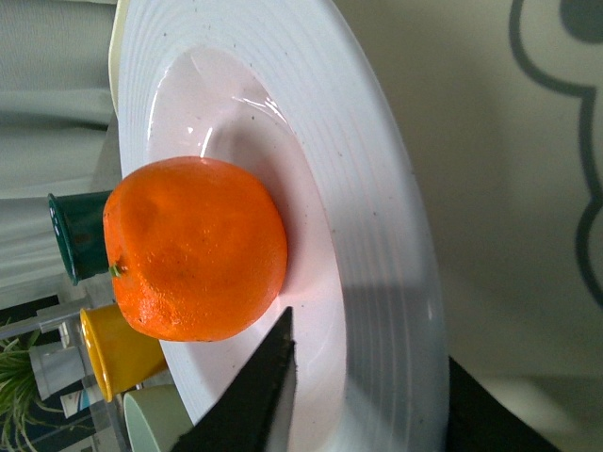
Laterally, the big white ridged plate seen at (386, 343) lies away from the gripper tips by 1.0 cm to the right.
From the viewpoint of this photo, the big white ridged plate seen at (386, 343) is 7.9 cm away.
